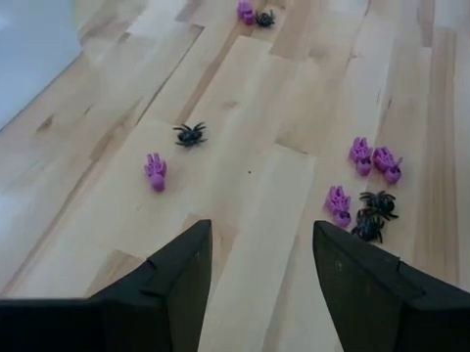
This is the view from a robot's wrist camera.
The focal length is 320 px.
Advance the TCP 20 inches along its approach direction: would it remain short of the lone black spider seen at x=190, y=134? No
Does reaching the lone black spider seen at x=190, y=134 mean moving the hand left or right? Going by the photo, left.
